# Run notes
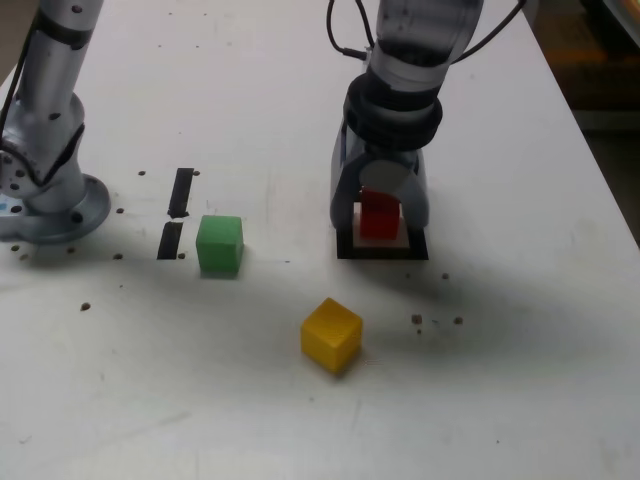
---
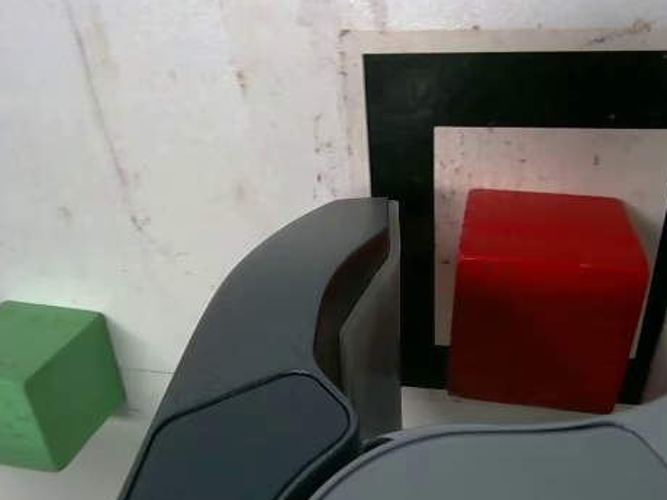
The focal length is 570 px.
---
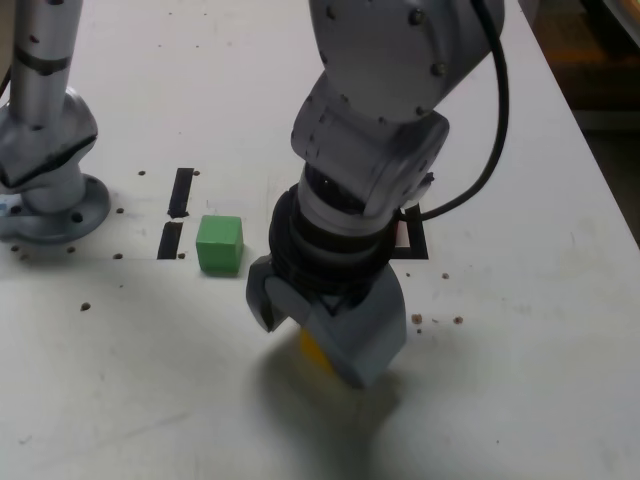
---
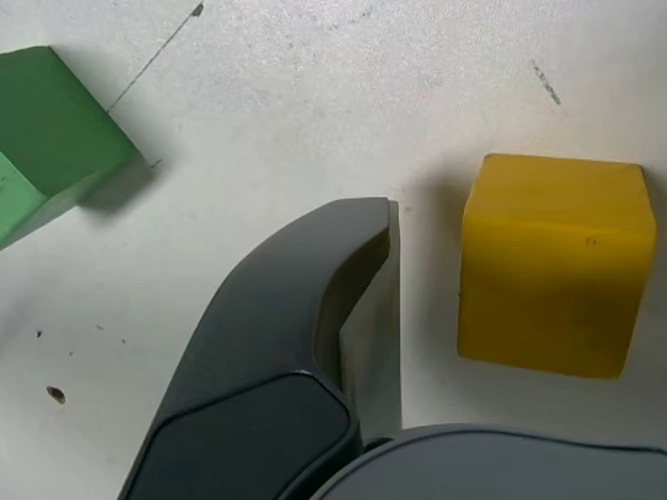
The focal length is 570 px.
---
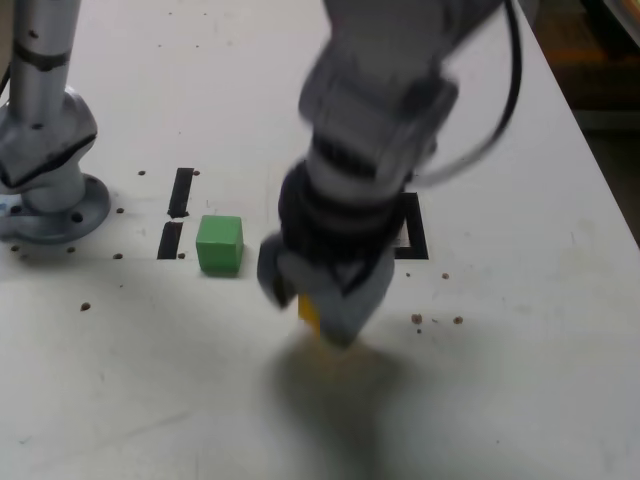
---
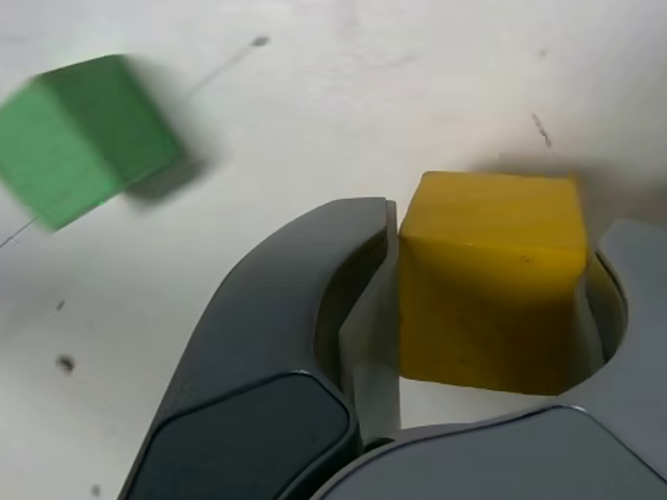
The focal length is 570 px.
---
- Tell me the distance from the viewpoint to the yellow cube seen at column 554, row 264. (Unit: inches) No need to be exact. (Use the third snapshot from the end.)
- The yellow cube seen at column 554, row 264 has a depth from the camera of 4in.
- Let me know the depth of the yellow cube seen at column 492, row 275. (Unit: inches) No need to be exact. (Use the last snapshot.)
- The image puts the yellow cube seen at column 492, row 275 at a depth of 4in.
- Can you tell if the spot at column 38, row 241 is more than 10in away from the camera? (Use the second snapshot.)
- Nope.
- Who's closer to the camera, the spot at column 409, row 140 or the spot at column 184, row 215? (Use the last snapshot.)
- The spot at column 409, row 140 and the spot at column 184, row 215 differ in depth, and the closer of them is the spot at column 409, row 140.
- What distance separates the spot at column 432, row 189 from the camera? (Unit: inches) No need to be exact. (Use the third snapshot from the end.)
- In camera coordinates, the spot at column 432, row 189 has a depth of 6in.
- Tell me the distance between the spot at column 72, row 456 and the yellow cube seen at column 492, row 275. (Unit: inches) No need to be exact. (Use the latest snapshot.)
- The vector from the spot at column 72, row 456 to the yellow cube seen at column 492, row 275 has a length of 12in.
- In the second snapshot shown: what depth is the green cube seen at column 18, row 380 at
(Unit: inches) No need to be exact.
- The estimated depth of the green cube seen at column 18, row 380 from the camera is 7in.
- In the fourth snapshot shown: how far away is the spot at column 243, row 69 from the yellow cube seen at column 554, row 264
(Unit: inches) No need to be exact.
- Between the yellow cube seen at column 554, row 264 and the spot at column 243, row 69, the distance is 4in.
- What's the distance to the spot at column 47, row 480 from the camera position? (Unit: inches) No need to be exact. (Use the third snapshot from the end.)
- From the lens, the spot at column 47, row 480 is about 13in away.
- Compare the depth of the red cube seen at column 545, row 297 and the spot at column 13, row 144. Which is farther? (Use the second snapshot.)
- Of the red cube seen at column 545, row 297 and the spot at column 13, row 144, the one farther from the camera is the spot at column 13, row 144.
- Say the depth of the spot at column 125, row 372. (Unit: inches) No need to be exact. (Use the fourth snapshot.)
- As far as I can tell, the spot at column 125, row 372 is 10in from the camera.
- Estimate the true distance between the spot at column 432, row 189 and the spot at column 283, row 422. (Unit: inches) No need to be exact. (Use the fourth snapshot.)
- The spot at column 432, row 189 and the spot at column 283, row 422 sit about 4in from each other.
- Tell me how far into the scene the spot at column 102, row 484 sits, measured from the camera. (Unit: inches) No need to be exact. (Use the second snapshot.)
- The range from the camera to the spot at column 102, row 484 is 10in.
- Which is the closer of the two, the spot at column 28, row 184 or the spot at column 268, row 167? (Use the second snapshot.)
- Between the spot at column 28, row 184 and the spot at column 268, row 167, the one more in the foreground is the spot at column 268, row 167.
